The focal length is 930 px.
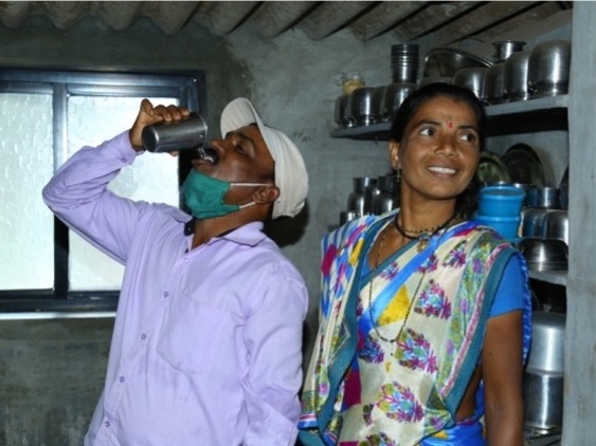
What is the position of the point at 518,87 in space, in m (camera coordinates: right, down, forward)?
(0.61, -0.38, 2.59)

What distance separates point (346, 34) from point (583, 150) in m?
2.42

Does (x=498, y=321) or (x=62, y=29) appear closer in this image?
(x=498, y=321)

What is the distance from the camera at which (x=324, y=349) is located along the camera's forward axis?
6.03 feet

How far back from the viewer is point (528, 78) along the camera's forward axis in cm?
252

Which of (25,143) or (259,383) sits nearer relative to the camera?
(259,383)

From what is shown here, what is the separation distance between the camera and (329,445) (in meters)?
1.82

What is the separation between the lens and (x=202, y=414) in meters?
1.82

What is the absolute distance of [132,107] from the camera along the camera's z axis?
14.2 ft

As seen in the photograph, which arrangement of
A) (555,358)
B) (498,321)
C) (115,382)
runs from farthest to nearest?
(555,358) → (115,382) → (498,321)

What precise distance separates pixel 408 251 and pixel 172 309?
50 centimetres

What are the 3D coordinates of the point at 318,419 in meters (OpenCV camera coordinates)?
(0.04, 0.39, 1.83)

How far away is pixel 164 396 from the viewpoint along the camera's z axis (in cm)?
183

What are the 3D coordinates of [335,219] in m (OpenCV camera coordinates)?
(0.18, -0.02, 4.41)

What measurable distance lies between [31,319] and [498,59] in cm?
238

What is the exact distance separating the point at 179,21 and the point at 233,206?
2146mm

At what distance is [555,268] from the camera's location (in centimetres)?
242

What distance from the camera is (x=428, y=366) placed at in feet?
5.44

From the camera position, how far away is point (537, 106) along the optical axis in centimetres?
238

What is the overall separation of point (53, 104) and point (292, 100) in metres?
1.09

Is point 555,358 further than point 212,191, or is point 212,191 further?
point 555,358

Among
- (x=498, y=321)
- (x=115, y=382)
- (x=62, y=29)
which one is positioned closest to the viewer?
(x=498, y=321)

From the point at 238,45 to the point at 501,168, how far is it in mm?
1606
